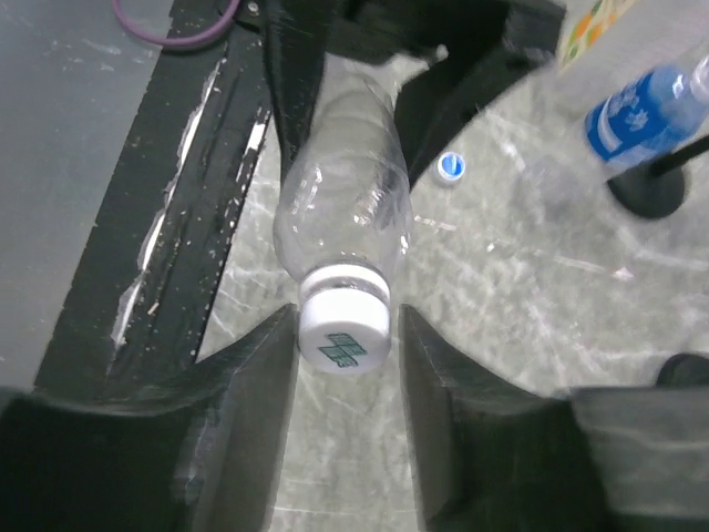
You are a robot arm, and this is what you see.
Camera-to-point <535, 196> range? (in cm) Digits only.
48.5

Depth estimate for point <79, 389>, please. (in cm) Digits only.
35.2

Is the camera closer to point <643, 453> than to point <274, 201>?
yes

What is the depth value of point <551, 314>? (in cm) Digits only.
45.7

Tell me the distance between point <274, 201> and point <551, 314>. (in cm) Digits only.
30.8

